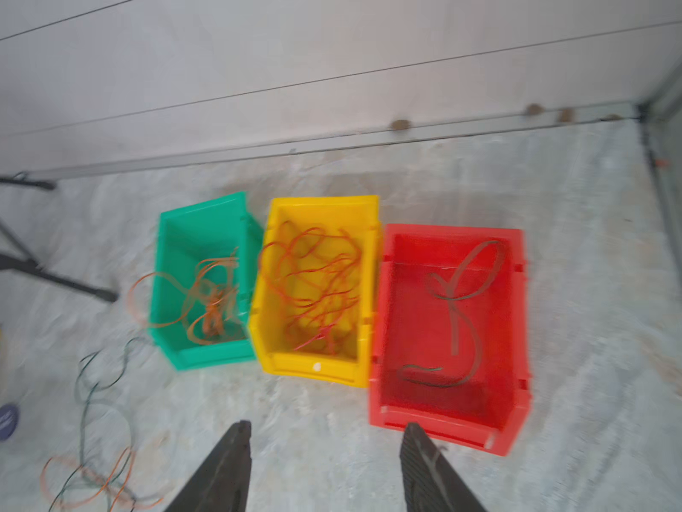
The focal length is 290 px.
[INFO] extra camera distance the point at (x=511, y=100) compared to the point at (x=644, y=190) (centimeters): 6.5
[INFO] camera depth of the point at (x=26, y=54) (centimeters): 35.2
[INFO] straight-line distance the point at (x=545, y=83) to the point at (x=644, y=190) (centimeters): 15.8
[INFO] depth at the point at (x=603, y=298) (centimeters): 31.2
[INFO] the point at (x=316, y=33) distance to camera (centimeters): 33.0
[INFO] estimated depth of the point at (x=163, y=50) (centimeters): 34.8
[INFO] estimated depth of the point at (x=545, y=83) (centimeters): 38.2
